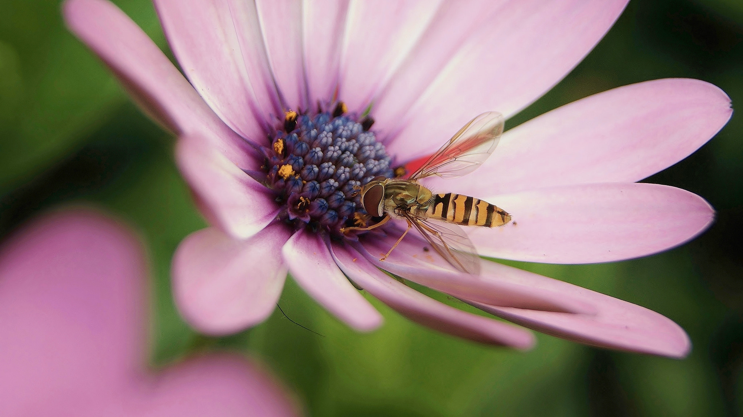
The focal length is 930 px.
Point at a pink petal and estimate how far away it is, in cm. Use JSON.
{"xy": [602, 138], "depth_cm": 6.9}
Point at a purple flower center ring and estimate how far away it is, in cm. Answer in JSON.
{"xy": [322, 167], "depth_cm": 7.1}
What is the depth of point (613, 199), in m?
0.07
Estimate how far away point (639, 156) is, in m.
0.07
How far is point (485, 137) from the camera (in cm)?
6.9
